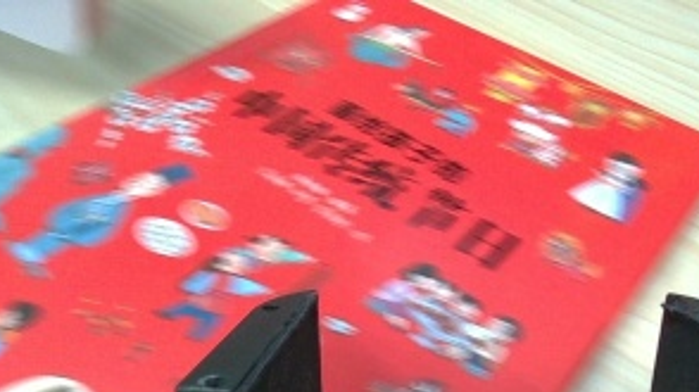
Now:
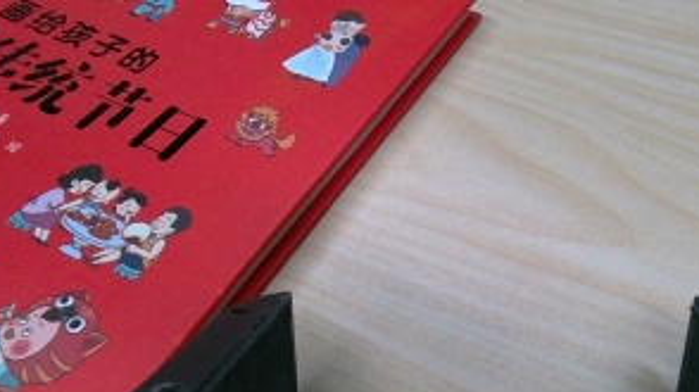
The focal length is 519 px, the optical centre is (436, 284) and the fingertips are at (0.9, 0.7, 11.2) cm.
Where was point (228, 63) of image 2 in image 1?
[528, 186]
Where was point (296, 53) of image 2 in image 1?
[584, 186]
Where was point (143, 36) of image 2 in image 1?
[452, 150]
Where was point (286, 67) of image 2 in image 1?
[578, 198]
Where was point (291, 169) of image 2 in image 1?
[595, 296]
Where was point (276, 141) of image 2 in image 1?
[580, 267]
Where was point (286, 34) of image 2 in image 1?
[573, 167]
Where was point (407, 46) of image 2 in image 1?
[680, 195]
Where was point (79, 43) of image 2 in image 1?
[399, 148]
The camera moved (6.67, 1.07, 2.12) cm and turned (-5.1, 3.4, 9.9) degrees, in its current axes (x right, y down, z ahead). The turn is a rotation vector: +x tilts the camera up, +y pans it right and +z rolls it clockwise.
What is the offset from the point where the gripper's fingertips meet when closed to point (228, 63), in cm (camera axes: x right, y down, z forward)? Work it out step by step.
In image 1: (528, 186)
Lens distortion: small
Without the rotation = (528, 186) rotated by (5.1, -3.4, -9.9) degrees = (476, 126)
Shift in x = 476 − 228 = 248 px
Pixels from centre = 476 − 436 = 40 px
Depth = (focal length × move right − pixels from centre × move ahead) / shift = (519 × 6.67 − 40 × 2.12) / 248 = (3461.73 − 84.8) / 248 = 3376.93 / 248 = 13.6 cm
Right of the camera = (x − centre x) × depth / focal length = (228 − 436) × 13.6 / 519 = -5.5 cm
Down from the camera = (y − centre y) × depth / focal length = (63 − 284) × 13.6 / 519 = -5.8 cm
Offset = (right, down, depth) − fingertips = (-5.5, -5.8, 13.6) − (0.9, 0.7, 11.2) = (-6.4, -6.5, 2.4) cm
Between the fingers? no
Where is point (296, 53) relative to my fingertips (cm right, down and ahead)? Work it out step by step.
In image 1: (584, 186)
Lens distortion: small
Without the rotation = (584, 186) rotated by (5.1, -3.4, -9.9) degrees = (531, 117)
Shift in x = 531 − 296 = 235 px
Pixels from centre = 531 − 436 = 95 px
Depth = (focal length × move right − pixels from centre × move ahead) / shift = (519 × 6.67 − 95 × 2.12) / 235 = (3461.73 − 201.4) / 235 = 3260.33 / 235 = 13.9 cm
Right of the camera = (x − centre x) × depth / focal length = (296 − 436) × 13.9 / 519 = -3.7 cm
Down from the camera = (y − centre y) × depth / focal length = (53 − 284) × 13.9 / 519 = -6.2 cm
Offset = (right, down, depth) − fingertips = (-3.7, -6.2, 13.9) − (0.9, 0.7, 11.2) = (-4.6, -6.9, 2.7) cm
Between the fingers? no
